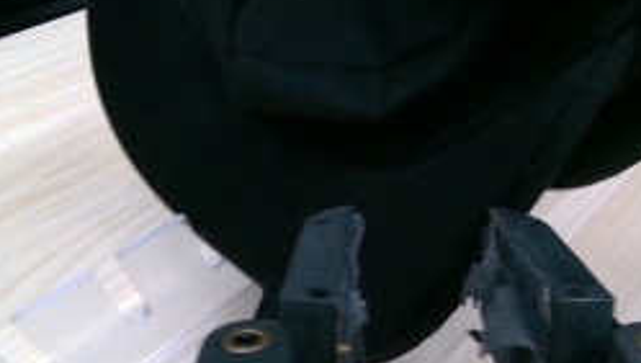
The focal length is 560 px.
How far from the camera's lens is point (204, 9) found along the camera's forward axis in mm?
167

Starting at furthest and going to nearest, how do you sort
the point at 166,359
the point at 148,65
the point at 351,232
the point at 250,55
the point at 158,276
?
1. the point at 166,359
2. the point at 158,276
3. the point at 148,65
4. the point at 250,55
5. the point at 351,232

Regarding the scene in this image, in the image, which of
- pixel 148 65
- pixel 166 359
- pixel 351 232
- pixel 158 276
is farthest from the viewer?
pixel 166 359

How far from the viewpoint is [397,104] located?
140mm

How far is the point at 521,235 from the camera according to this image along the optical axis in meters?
0.094

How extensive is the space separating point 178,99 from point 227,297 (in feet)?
0.362

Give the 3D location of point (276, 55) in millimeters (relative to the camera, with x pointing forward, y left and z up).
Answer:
(154, 11, 33)

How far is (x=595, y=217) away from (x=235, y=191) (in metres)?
0.220

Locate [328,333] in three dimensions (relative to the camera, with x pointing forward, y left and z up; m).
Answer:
(0.074, -0.001, -0.020)

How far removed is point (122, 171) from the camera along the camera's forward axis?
344 mm

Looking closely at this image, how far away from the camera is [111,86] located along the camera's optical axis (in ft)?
0.661

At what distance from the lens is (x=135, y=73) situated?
0.196 m

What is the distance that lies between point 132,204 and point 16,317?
0.449ft

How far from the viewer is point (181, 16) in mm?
179

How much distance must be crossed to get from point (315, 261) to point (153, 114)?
0.131 metres

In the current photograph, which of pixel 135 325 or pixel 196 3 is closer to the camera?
pixel 196 3

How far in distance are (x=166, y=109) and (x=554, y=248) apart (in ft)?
0.474

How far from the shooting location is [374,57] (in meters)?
0.143

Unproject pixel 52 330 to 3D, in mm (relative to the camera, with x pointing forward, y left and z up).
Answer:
(203, 94, -53)

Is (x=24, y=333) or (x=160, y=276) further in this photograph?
(x=160, y=276)

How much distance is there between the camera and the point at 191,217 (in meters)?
0.209

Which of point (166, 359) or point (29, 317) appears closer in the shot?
point (29, 317)

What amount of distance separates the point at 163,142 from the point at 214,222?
33mm
